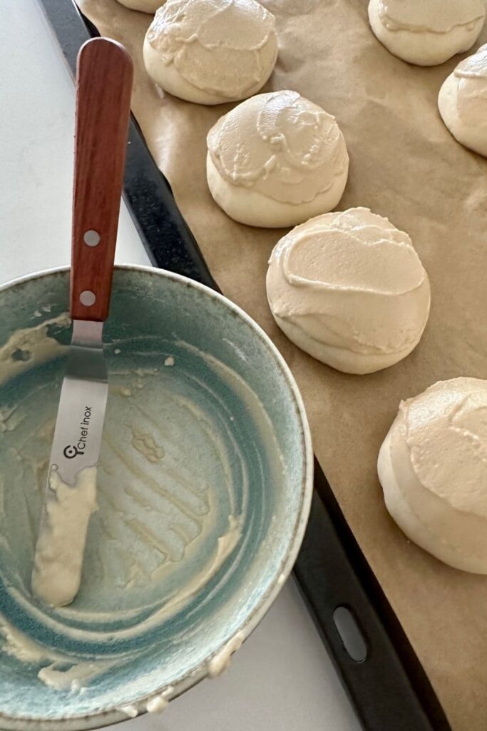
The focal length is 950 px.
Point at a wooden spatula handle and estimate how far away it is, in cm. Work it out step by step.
Location: (98, 172)
Endpoints: (90, 318), (105, 38)
Span in pixels = sqrt((105 - 90)^2 + (318 - 38)^2) = 280 px
Real span ≈ 9.8 cm
Distance from the camera = focal length * real span / span in pixels = 950 * 9.8 / 280 = 33.2 cm
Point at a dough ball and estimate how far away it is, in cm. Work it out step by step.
Location: (350, 291)
Endpoints: (286, 234), (413, 348)
Span in pixels = sqrt((413 - 286)^2 + (348 - 234)^2) = 171 px
Real span ≈ 8.0 cm
Distance from the camera = focal length * real span / span in pixels = 950 * 8.0 / 171 = 44.4 cm
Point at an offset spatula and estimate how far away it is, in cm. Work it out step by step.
Location: (85, 314)
Endpoints: (58, 604), (111, 42)
Span in pixels = sqrt((111 - 58)^2 + (604 - 42)^2) = 564 px
Real span ≈ 20.6 cm
Distance from the camera = focal length * real span / span in pixels = 950 * 20.6 / 564 = 34.7 cm
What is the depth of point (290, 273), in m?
0.45
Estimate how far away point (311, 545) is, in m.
0.40
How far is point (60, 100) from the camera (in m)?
0.53
